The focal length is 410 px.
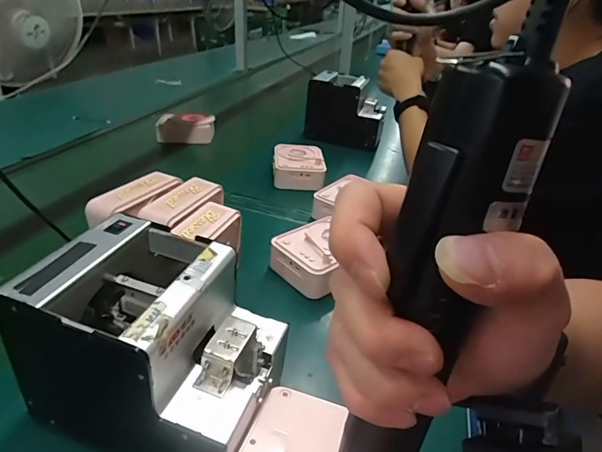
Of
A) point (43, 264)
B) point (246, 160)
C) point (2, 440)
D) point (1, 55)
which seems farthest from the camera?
point (1, 55)

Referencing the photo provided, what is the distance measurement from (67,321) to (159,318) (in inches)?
2.28

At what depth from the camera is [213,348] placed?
309 mm

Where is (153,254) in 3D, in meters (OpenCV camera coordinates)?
(-0.134, 0.026, 0.372)

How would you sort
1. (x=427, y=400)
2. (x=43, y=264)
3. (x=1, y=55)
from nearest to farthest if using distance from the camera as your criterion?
1. (x=427, y=400)
2. (x=43, y=264)
3. (x=1, y=55)

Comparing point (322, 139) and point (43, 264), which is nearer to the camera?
point (43, 264)

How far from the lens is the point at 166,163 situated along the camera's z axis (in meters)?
0.986

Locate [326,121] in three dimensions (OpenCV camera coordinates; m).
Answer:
(0.061, -0.248, 0.973)

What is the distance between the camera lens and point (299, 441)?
0.324 meters

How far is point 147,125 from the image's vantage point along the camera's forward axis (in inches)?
48.28

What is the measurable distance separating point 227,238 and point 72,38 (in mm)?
1276

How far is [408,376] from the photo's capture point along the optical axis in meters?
0.147

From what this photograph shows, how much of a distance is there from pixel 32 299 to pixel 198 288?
0.107 metres

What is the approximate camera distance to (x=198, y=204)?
1.652ft

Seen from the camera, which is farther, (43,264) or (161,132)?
(161,132)

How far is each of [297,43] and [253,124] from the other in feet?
5.273

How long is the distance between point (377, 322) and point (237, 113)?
3.823ft

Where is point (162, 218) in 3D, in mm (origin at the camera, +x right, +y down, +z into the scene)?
(-161, -9, 474)

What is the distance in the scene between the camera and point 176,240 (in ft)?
1.179

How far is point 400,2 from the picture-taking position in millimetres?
783

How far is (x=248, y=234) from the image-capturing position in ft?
2.353

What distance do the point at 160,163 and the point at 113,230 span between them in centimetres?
67.9
